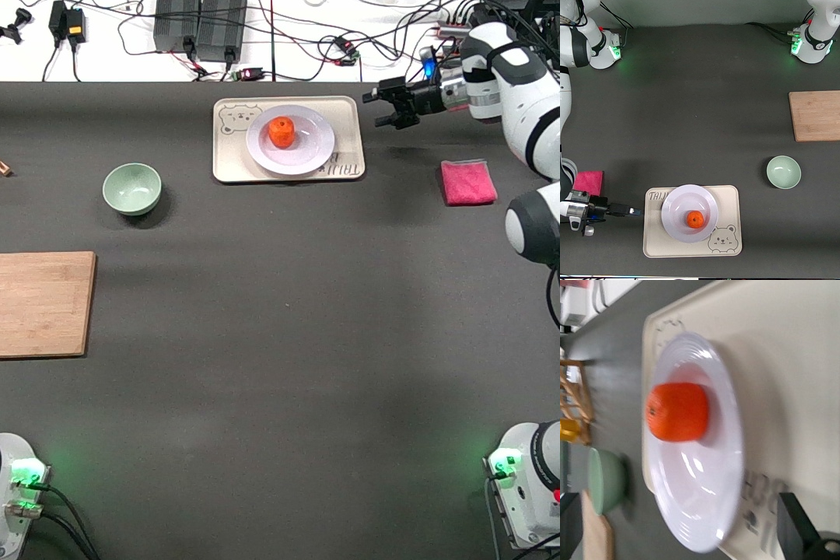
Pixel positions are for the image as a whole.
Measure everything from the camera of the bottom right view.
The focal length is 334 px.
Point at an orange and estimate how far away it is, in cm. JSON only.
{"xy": [676, 411], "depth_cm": 33.9}
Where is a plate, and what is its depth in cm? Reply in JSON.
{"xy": [710, 498], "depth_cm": 35.8}
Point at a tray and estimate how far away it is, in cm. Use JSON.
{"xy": [795, 360], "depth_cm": 25.3}
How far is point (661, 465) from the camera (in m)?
0.456
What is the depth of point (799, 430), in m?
0.249
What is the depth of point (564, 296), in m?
1.196
